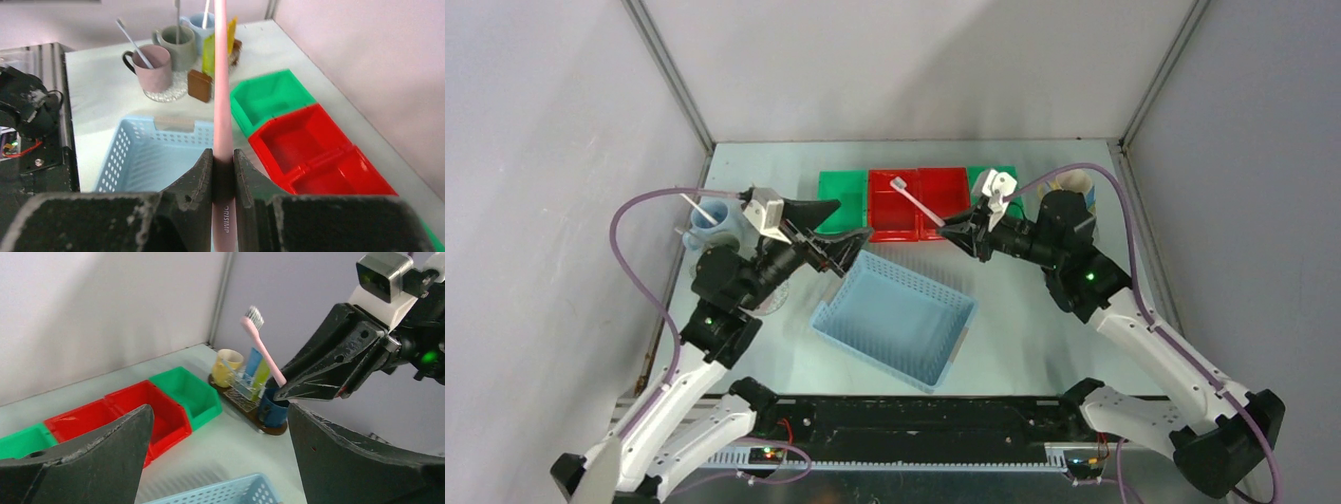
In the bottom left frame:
Give me the depth of the tray at (245, 411).
a: 40.5 centimetres
b: 115.3 centimetres
c: 68.3 centimetres
d: 24.0 centimetres
c

distance camera the cream mug at (228, 365)
a: 35.2 centimetres
b: 18.0 centimetres
c: 69.0 centimetres
d: 135.3 centimetres
c

Distance, the cream mug at (228, 365) to the dark blue mug at (272, 409)?
a: 4.1 centimetres
b: 8.6 centimetres
c: 1.9 centimetres
d: 18.2 centimetres
d

What's the z-distance of the point at (74, 261) from the camera?
a: 52.2 centimetres
b: 25.0 centimetres
a

Quick one: depth of the dark blue mug at (272, 409)?
a: 118.7 centimetres
b: 31.7 centimetres
c: 16.4 centimetres
d: 61.3 centimetres
d

Depth reading at the point at (383, 311)?
a: 23.7 centimetres
b: 74.2 centimetres
c: 42.0 centimetres
a

What depth would a depth sensor at the camera report for the point at (283, 321)?
a: 39.3 centimetres
b: 85.2 centimetres
c: 184.3 centimetres
b

